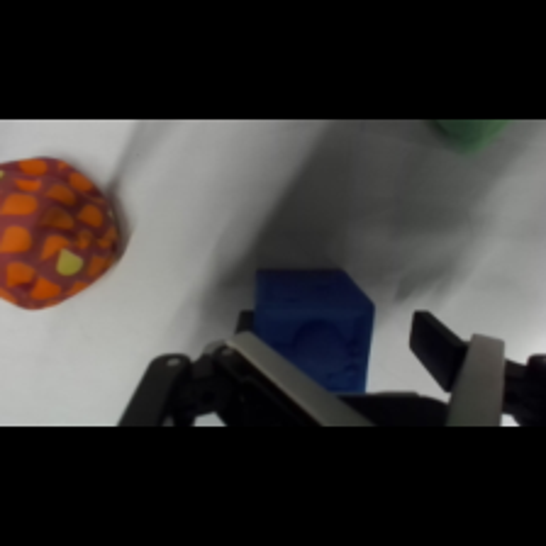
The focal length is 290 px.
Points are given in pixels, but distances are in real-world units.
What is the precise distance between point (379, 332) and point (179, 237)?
0.143 meters

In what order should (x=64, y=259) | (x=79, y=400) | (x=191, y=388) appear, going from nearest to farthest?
(x=191, y=388), (x=64, y=259), (x=79, y=400)

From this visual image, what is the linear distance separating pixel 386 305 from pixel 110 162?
0.604 ft

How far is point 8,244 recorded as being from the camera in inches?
4.59

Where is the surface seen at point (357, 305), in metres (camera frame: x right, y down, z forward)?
(0.039, 0.014, 0.137)

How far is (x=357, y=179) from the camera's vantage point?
0.168m

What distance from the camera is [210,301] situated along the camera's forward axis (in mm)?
186

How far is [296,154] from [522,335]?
0.199 meters

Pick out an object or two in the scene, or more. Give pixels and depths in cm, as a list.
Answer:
- cube [313, 327]: 14.0 cm

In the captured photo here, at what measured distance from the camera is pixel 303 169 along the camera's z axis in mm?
165

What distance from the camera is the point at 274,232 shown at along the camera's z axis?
0.175 meters

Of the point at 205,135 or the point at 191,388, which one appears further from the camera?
the point at 205,135

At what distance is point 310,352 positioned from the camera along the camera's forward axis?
0.470 ft

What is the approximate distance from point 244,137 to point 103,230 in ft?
0.284

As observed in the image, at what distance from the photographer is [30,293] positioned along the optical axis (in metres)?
0.125

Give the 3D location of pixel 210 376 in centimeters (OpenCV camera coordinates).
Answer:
(-2.2, 3.4, 10.1)

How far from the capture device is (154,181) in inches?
6.41

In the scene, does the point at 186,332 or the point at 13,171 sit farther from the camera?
the point at 186,332
